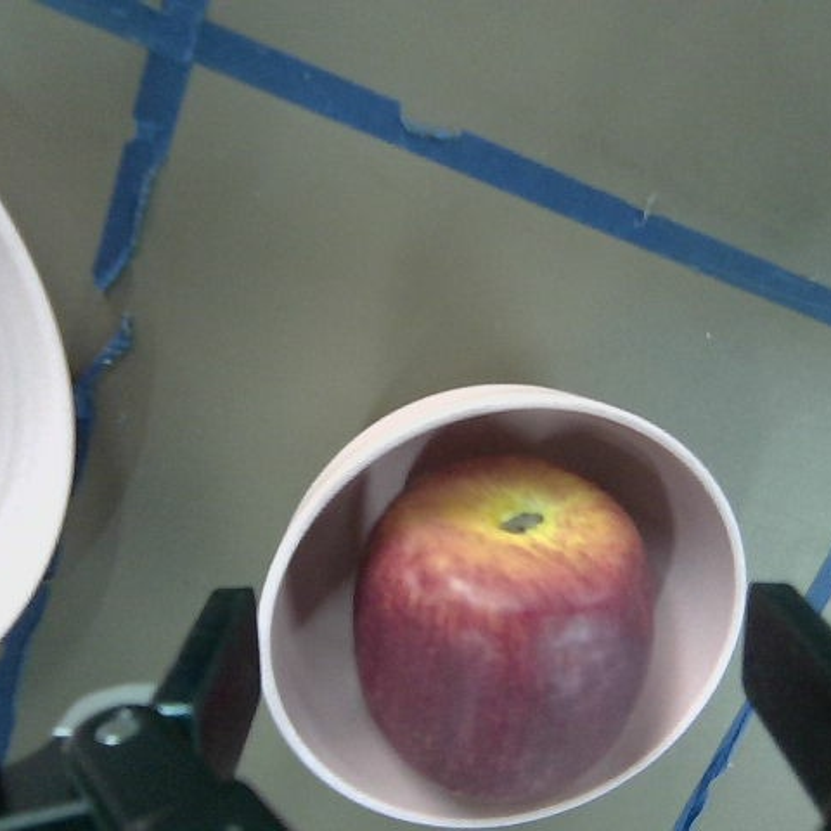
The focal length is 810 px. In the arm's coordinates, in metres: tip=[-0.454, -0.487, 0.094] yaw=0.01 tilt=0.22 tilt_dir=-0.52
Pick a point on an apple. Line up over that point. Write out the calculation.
Apple: pixel (504, 592)
Spot straight below the gripper: (474, 555)
Gap right in the picture ≈ 0.005 m
Gap up in the picture ≈ -0.007 m
Picture right, in the arm's axes = (cos(yaw), sin(yaw)) = (cos(0.01), sin(0.01)) = (1.000, 0.010)
Picture up, in the arm's axes = (-sin(yaw), cos(yaw)) = (-0.010, 1.000)
Move = gap right * picture right + gap up * picture up = 0.005 * (1.000, 0.010) + (-0.007) * (-0.010, 1.000) = (0.005, -0.007) m
Target = tip + move = (-0.454, -0.487) + (0.005, -0.007) = (-0.449, -0.494) m
Distance to move = sqrt(0.005^2 + (-0.007)^2) = 0.009 m
Lined up to begin with (within 0.02 m)? 0.009 < 0.02, so yes
